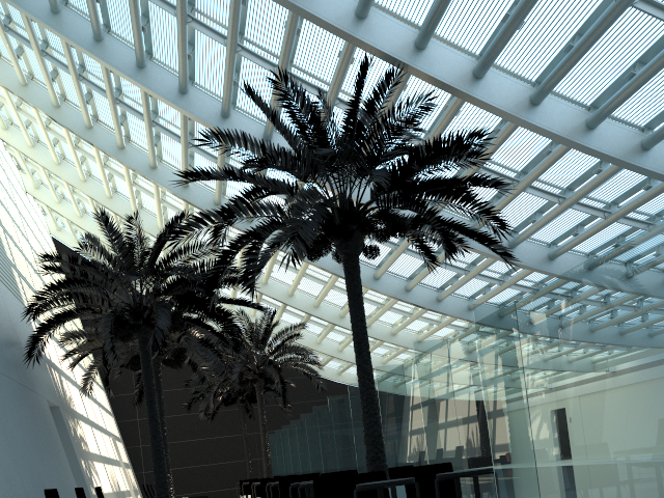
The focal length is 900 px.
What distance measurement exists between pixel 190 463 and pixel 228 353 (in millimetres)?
12935

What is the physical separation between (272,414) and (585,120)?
102ft

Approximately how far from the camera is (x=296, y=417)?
1694 inches

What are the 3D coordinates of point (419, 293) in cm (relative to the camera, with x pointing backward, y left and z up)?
(-2587, -250, -125)

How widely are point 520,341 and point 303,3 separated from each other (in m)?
6.37

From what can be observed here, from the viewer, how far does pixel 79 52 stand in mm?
22162

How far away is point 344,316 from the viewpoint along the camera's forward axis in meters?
31.6

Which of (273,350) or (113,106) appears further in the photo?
(273,350)

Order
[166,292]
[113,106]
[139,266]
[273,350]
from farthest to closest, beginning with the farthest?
[273,350] → [113,106] → [166,292] → [139,266]

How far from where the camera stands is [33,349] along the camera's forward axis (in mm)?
17758

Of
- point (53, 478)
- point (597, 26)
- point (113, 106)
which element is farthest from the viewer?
point (113, 106)

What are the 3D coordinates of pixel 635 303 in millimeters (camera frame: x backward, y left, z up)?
(-7539, -2569, -445)

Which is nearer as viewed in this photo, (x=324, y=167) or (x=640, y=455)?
(x=640, y=455)

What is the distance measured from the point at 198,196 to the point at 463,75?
1285 cm

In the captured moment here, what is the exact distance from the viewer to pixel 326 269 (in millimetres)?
25618

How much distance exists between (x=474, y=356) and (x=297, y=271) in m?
17.2

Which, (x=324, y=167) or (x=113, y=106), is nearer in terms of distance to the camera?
(x=324, y=167)

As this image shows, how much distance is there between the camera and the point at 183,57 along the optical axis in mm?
18212

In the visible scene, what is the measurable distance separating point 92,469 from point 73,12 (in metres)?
11.3

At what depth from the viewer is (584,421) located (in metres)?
8.58

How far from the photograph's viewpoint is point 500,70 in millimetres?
14350

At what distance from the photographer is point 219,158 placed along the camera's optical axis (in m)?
22.2

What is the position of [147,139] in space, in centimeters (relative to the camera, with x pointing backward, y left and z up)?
(-2362, 450, 261)
